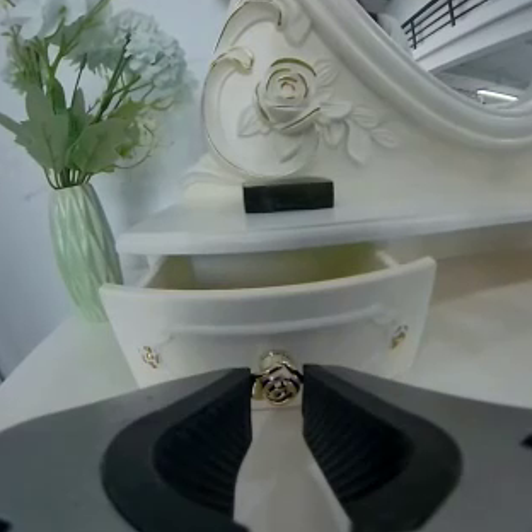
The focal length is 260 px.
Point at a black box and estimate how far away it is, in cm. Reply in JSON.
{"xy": [287, 198], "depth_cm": 17.0}
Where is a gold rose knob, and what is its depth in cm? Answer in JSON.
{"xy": [273, 382], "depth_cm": 10.2}
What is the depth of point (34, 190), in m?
0.29
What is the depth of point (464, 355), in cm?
14.3
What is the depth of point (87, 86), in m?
0.18
